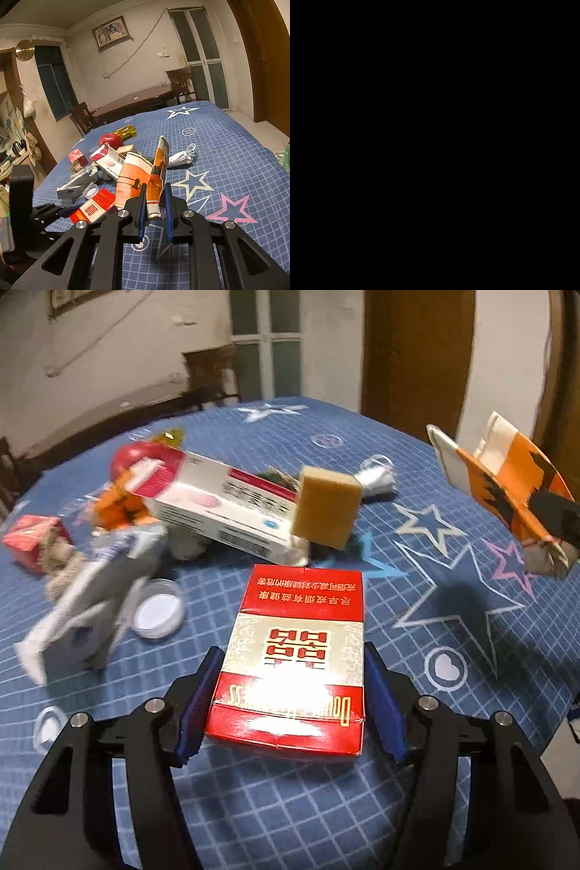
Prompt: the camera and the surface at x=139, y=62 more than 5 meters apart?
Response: no

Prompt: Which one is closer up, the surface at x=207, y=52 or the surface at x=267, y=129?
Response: the surface at x=267, y=129

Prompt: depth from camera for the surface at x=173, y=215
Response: 0.07 meters

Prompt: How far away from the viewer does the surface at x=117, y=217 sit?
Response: 0.07 meters

